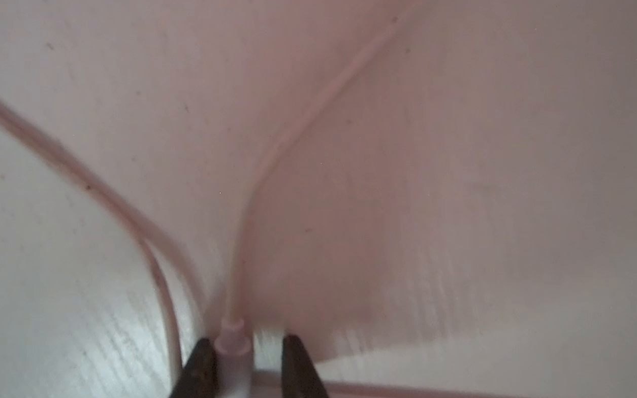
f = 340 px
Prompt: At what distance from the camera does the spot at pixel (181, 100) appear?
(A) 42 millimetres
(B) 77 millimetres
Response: (B) 77 millimetres

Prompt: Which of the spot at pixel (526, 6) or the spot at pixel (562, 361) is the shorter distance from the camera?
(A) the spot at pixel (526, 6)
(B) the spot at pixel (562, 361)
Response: (A) the spot at pixel (526, 6)

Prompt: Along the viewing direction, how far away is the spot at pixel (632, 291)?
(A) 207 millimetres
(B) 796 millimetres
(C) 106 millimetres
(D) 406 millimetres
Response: (C) 106 millimetres

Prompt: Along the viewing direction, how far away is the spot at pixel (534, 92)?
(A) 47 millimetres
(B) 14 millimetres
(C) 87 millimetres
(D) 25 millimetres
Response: (C) 87 millimetres

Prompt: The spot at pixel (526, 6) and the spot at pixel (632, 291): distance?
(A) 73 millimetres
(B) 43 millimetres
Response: (A) 73 millimetres

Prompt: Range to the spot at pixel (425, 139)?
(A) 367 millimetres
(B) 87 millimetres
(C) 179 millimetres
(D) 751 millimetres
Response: (B) 87 millimetres

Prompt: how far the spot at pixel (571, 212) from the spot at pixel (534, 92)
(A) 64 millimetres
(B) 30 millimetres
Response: (B) 30 millimetres

